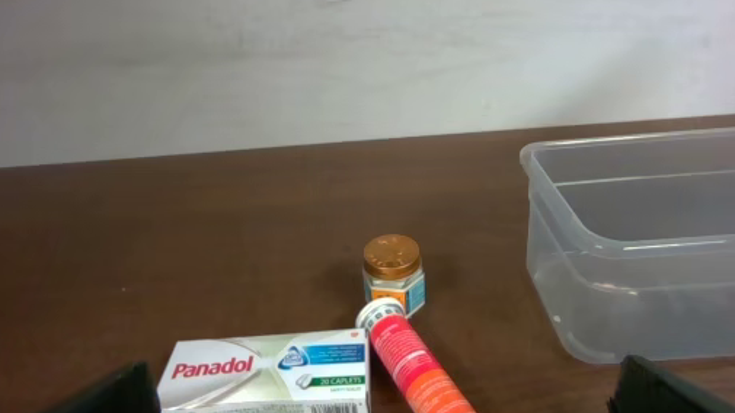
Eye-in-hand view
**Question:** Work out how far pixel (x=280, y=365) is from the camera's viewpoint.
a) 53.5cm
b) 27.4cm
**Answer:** b

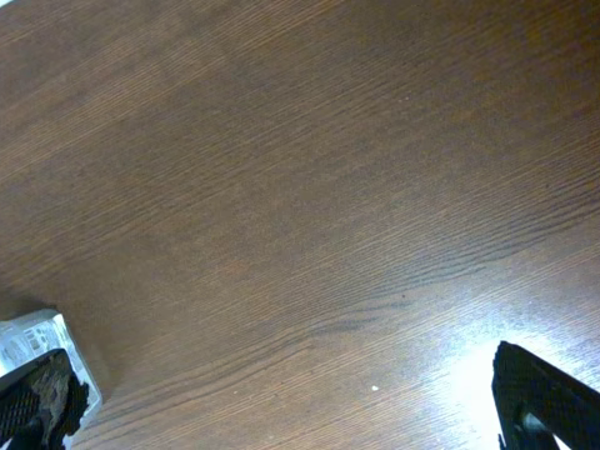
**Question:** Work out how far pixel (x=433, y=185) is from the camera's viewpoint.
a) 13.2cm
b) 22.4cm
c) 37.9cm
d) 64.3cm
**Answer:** c

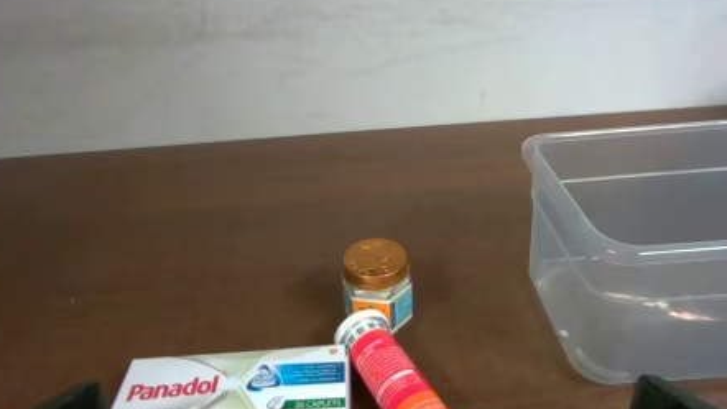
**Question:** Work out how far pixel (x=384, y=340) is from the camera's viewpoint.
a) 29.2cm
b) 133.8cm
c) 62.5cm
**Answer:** a

